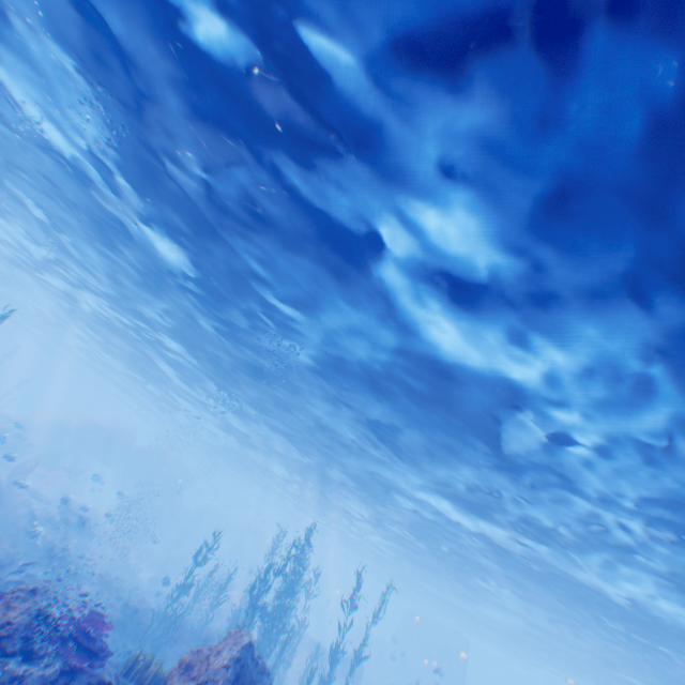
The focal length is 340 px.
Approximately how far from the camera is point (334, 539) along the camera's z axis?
1949 inches

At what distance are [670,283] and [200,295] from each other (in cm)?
1507

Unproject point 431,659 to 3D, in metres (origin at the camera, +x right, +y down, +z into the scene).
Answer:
(7.39, 26.23, 28.31)

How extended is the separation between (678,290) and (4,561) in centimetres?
2087

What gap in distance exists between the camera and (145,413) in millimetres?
51562

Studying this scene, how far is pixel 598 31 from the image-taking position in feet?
14.4

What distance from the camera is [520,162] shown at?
5.80m

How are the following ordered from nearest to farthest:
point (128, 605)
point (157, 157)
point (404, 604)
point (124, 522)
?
1. point (157, 157)
2. point (128, 605)
3. point (124, 522)
4. point (404, 604)

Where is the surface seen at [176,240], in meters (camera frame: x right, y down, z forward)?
(-6.23, -3.82, 12.81)

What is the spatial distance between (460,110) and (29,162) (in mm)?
17278

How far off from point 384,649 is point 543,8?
56695mm

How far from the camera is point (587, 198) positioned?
5715 millimetres

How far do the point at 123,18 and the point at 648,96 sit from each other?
10046 mm

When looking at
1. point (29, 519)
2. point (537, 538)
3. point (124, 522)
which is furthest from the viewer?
point (124, 522)

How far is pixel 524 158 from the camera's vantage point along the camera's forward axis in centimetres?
574

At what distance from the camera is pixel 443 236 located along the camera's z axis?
7.45 m

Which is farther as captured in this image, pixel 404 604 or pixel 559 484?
pixel 404 604

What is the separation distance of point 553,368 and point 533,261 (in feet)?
10.4

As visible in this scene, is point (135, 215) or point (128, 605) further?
point (128, 605)

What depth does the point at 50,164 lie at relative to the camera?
1329 centimetres

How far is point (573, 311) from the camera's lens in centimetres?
725

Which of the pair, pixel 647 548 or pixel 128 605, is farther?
pixel 128 605

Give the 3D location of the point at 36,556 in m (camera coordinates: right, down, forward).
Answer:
(-14.60, 10.20, 16.36)
